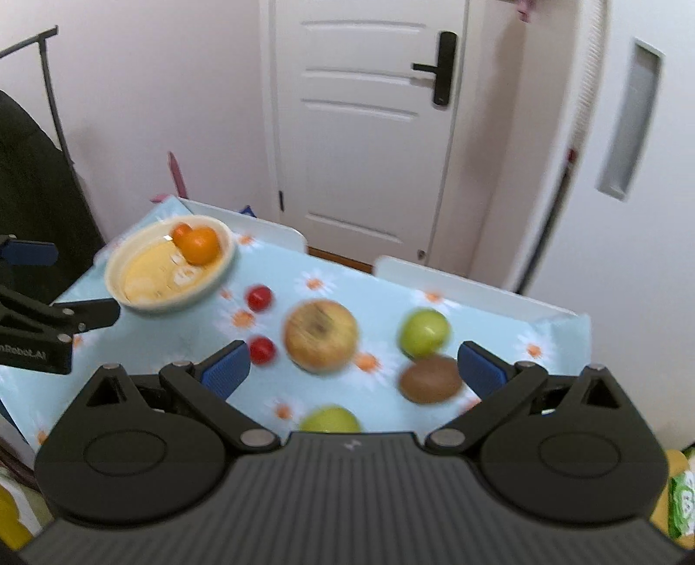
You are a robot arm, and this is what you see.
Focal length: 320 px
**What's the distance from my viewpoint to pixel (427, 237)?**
about 140.3 centimetres

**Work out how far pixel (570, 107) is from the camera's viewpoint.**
about 26.8 centimetres

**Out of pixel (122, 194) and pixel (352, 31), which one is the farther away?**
pixel (352, 31)

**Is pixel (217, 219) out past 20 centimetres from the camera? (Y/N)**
Y

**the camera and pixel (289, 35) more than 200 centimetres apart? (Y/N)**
N

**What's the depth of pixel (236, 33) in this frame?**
about 97.4 centimetres

